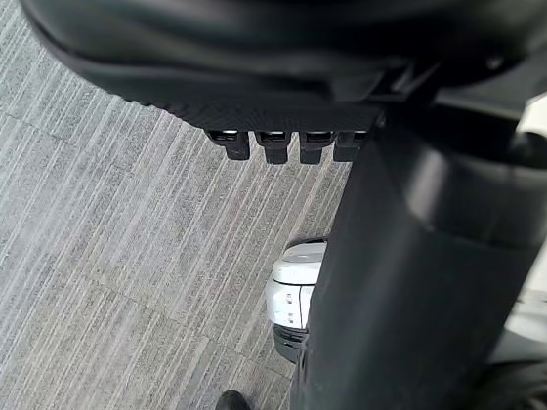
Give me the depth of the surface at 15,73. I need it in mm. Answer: 664 mm
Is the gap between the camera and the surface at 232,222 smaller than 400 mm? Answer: no
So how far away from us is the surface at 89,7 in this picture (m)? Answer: 0.066 m
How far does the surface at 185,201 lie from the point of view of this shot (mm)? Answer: 636 mm
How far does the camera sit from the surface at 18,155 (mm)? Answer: 650 mm
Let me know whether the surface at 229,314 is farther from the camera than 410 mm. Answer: yes
